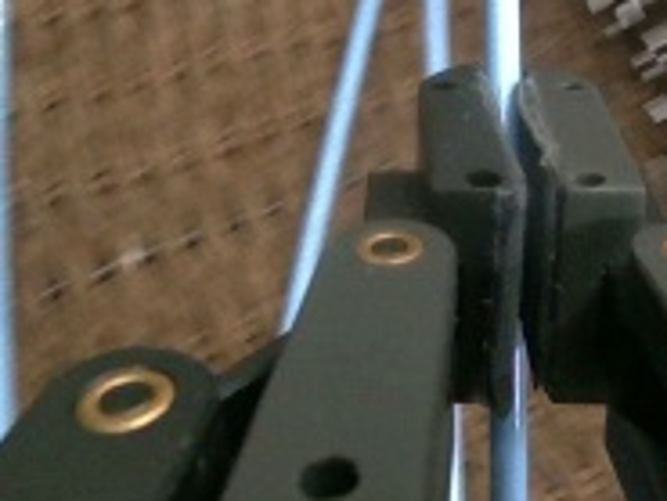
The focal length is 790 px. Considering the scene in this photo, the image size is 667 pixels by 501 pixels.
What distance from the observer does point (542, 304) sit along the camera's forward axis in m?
0.09

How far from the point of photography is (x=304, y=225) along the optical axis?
0.21m

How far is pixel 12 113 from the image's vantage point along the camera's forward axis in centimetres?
20.8

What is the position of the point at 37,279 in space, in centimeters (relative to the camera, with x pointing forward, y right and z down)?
(19.5, -6.8, 0.6)

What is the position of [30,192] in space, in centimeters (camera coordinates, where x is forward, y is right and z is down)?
(20.2, -7.2, -1.4)

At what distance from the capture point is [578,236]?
84mm

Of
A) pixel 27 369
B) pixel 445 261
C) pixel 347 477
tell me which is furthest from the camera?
pixel 27 369

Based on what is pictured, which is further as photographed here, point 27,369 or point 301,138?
point 301,138

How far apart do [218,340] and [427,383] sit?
14.2 cm

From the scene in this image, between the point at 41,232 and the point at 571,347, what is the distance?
0.484 ft

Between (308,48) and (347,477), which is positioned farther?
(308,48)

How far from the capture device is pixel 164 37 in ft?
0.74

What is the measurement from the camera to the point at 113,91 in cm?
21.6

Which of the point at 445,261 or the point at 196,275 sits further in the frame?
the point at 196,275

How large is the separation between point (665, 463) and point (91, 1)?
7.88 inches

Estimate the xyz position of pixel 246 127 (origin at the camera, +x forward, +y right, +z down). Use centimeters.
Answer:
(22.1, -2.3, -3.4)

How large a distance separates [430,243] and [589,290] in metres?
0.02

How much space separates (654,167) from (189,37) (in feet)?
0.50

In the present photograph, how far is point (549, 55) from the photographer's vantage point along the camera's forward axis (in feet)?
0.83

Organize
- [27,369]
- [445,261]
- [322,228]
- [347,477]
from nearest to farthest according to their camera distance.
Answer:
[347,477] < [445,261] < [27,369] < [322,228]

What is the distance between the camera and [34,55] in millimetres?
214

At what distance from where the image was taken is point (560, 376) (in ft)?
0.29

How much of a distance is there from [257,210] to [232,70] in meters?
0.04
